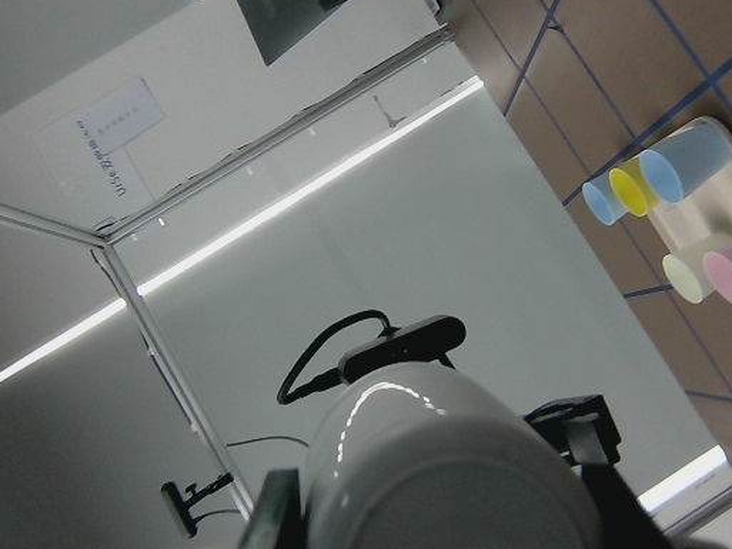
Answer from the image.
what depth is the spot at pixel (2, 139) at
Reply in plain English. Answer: The depth of the spot at pixel (2, 139) is 283 cm.
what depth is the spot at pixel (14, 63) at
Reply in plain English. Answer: The depth of the spot at pixel (14, 63) is 286 cm.
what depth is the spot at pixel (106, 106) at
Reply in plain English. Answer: The depth of the spot at pixel (106, 106) is 282 cm.
